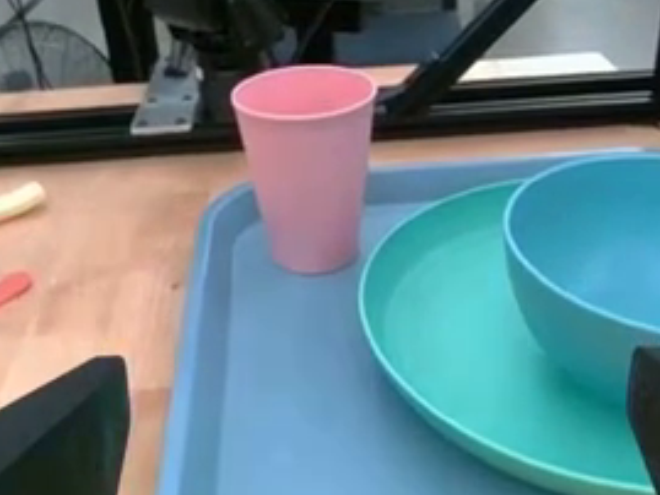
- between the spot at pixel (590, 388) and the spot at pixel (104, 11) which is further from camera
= spot at pixel (104, 11)
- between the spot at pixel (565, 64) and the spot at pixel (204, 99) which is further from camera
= spot at pixel (565, 64)
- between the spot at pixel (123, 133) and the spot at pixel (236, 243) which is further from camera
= spot at pixel (123, 133)
